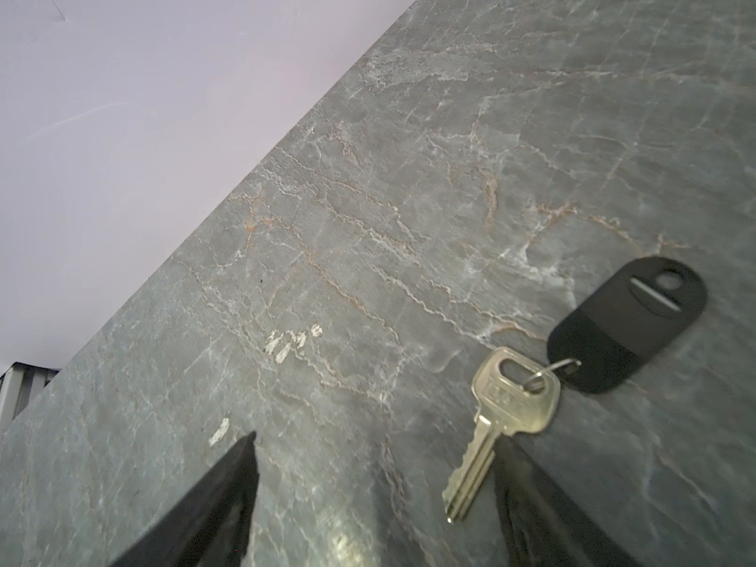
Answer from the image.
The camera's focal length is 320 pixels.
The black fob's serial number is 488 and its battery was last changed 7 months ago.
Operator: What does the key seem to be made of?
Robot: The key seems to be made of metal.
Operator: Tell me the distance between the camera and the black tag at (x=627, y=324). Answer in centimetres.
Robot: 9.7
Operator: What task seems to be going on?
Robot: The gripper seems to be reaching to pick up a key with a fob attached.
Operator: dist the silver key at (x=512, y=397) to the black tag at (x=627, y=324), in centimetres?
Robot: 4.0
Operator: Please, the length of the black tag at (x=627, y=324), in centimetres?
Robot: 4.1
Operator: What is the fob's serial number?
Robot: The fob's serial number is 488.
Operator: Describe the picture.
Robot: Two dark gripper fingers are near a metal key joined by a ring to a black fob, on a grey veined surface beside a plain pale panel.
